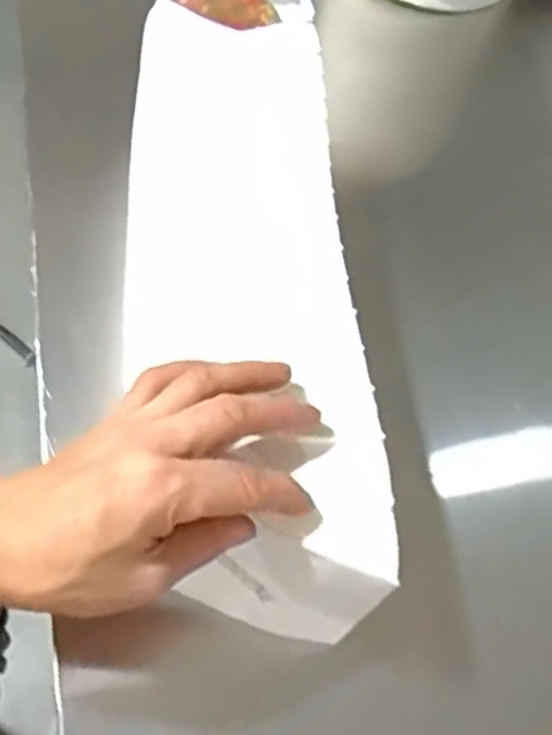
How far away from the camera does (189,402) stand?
35.0cm

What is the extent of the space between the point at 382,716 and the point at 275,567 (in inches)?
4.56

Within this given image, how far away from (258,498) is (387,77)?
554mm

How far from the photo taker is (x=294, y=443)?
390 millimetres

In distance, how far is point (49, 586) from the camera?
316 millimetres

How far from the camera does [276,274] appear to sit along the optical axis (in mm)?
452

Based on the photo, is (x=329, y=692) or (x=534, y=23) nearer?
(x=329, y=692)

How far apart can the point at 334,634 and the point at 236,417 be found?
16.5 centimetres

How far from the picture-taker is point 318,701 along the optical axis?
46.1 cm

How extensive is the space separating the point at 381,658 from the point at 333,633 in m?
0.03

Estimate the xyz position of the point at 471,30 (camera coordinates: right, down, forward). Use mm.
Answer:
(180, -311, 745)

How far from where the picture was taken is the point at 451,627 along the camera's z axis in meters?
0.47

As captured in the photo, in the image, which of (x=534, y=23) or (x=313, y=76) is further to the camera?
(x=534, y=23)

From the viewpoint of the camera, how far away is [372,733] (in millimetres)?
457

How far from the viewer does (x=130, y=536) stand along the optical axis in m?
0.32

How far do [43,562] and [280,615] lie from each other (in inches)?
6.49

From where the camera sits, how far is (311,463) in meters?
0.39

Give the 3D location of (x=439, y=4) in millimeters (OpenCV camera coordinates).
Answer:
(144, -321, 708)

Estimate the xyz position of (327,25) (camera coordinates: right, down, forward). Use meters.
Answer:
(0.050, -0.332, 0.766)

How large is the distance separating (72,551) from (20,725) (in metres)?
1.06
